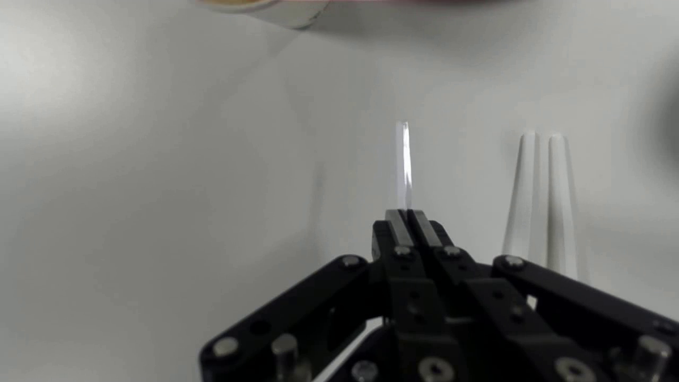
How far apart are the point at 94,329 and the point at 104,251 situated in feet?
0.227

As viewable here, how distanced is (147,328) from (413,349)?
271 mm

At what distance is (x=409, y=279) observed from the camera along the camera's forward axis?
0.338 feet

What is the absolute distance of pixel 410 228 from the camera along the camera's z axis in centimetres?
15.1

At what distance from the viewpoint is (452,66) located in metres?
0.213

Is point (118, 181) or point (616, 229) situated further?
point (118, 181)

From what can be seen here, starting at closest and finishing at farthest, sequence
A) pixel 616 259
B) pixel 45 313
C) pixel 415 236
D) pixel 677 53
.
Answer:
pixel 415 236 < pixel 677 53 < pixel 616 259 < pixel 45 313

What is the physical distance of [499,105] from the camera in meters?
0.214

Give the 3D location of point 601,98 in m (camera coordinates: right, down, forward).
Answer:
(0.152, -0.052, 0.206)

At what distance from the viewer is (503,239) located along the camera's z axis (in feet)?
0.753

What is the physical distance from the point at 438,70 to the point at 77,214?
27.1 cm

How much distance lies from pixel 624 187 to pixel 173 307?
312 mm

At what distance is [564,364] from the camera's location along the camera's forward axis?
71 mm

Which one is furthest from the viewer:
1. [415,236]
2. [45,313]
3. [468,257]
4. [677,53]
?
[45,313]

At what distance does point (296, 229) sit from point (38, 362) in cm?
25.4

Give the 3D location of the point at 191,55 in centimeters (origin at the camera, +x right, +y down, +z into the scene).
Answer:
(-9.1, -8.6, 23.2)

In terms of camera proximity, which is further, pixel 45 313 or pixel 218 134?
pixel 45 313

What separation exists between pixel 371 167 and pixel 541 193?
10.4 cm

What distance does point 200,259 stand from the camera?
26.2 cm

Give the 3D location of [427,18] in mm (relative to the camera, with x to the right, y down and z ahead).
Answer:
(54, -99, 209)

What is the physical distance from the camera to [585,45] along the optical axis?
20.1cm

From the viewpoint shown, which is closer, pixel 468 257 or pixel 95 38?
pixel 468 257

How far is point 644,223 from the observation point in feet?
0.710
